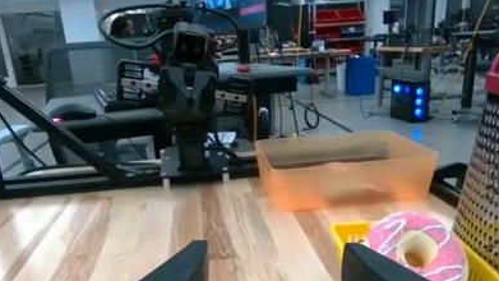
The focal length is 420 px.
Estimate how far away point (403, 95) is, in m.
4.678
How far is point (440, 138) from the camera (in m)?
4.094
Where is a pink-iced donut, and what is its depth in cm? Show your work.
Pixel: (411, 238)
Edge pixels: (380, 221), (467, 268)
Size in pixels = √((467 - 380)² + (268 - 221)²) = 99 px
Physical size ≈ 7.5 cm
Distance from the camera = focal length · physical size / size in pixels = 420 · 7.5 / 99 = 31.8 cm
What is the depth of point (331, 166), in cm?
60.3
